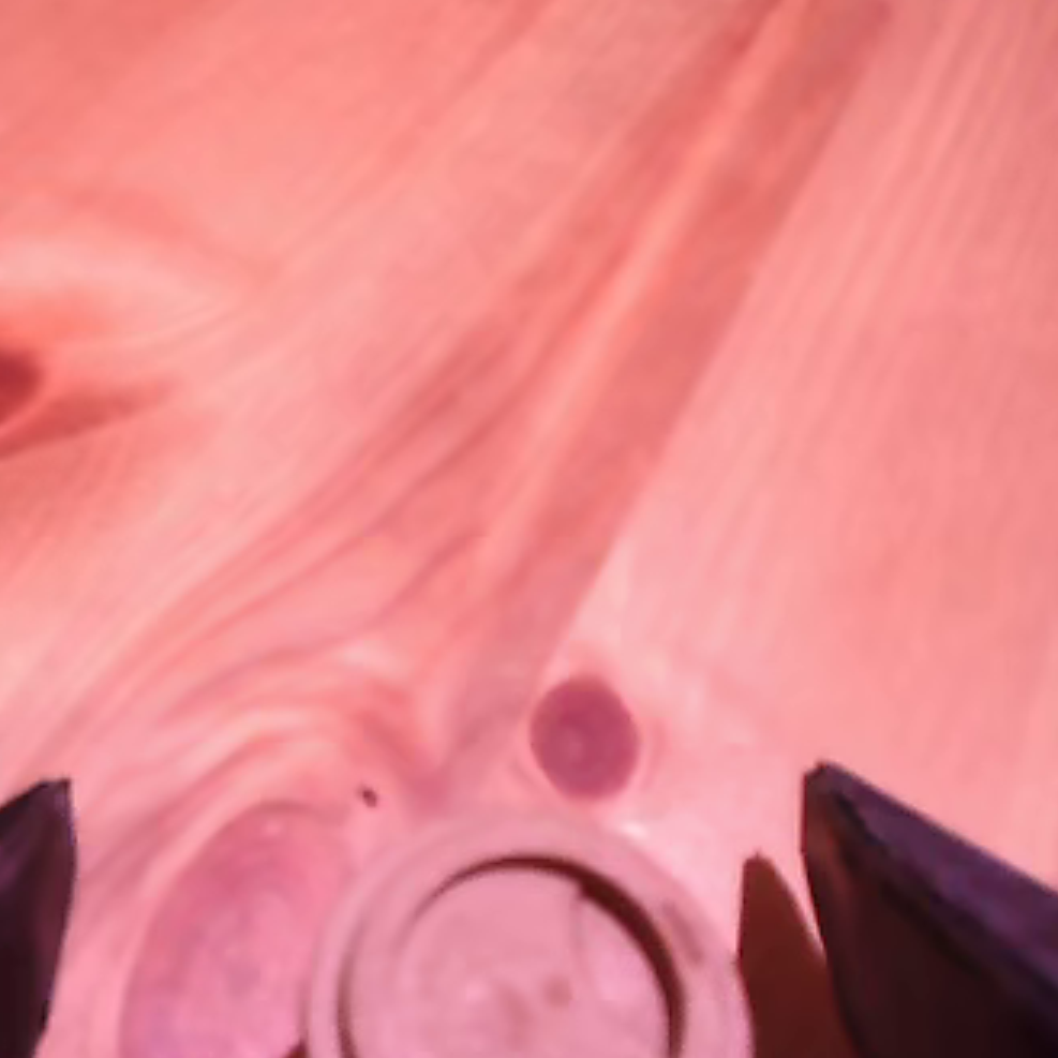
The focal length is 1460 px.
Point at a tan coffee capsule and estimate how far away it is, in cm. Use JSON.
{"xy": [525, 998], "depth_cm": 9.8}
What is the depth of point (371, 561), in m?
0.159
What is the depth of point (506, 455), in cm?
16.9
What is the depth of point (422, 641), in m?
0.152
